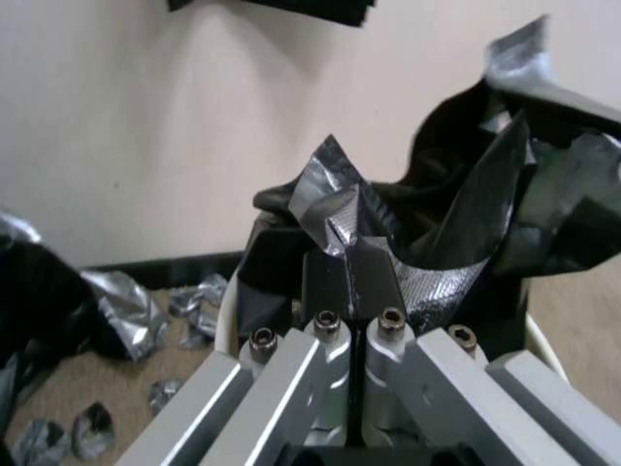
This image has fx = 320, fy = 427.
- Find the distance between the spot at pixel x=147, y=29 and the camera. Tell me briefly.
- Close to 40.3 cm.
- The spot at pixel x=257, y=401 and the spot at pixel x=450, y=71: which one is nearer to the camera? Tell me briefly.
- The spot at pixel x=257, y=401 is closer to the camera.
- Which is nearest the camera out of the spot at pixel x=259, y=97 and the spot at pixel x=393, y=408? Tell me briefly.
- The spot at pixel x=393, y=408 sits closer.
- What's the range from the camera to the spot at pixel x=178, y=118? Tell me briefly.
- Close to 46.2 cm.
- Could you work out the distance between the spot at pixel x=178, y=118 and the spot at pixel x=257, y=401? Tell me briefly.
- Around 45.5 cm.
- Depth reading at the spot at pixel x=469, y=19? Tell me briefly.
- Approximately 52.5 cm.
